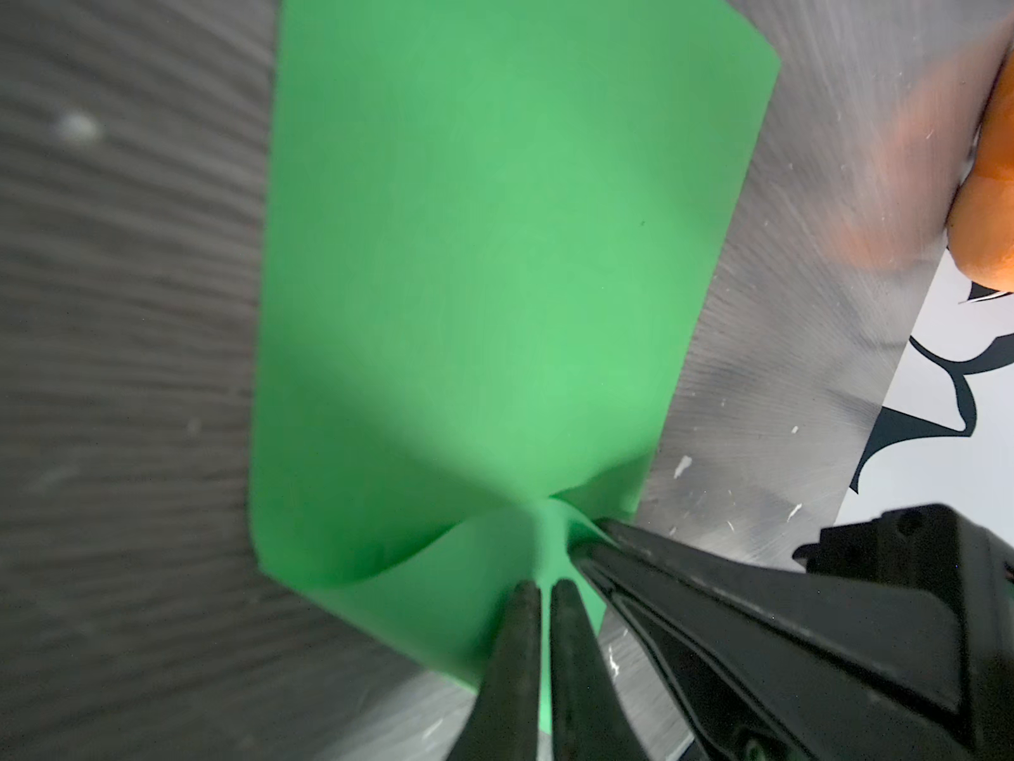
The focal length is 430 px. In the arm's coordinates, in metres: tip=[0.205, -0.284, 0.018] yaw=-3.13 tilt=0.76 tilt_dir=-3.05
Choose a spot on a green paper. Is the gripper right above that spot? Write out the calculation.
Green paper: pixel (507, 167)
Spot straight below the gripper: (512, 587)
Error right in the image ≈ 0.000 m
Error up in the image ≈ 0.084 m
Image right, in the arm's axes = (cos(yaw), sin(yaw)) = (cos(-3.13), sin(-3.13)) = (-1.000, -0.012)
Image up, in the arm's axes = (-sin(yaw), cos(yaw)) = (0.012, -1.000)
Move = error right × image right + error up × image up = 0.000 × (-1.000, -0.012) + 0.084 × (0.012, -1.000) = (0.001, -0.084) m
Goal = tip + move = (0.205, -0.284) + (0.001, -0.084) = (0.206, -0.368) m
Distance to move = √(0.001² + (-0.084)²) = 0.084 m
Lined up (within 0.02 m)? 0.084 ≥ 0.02, so no
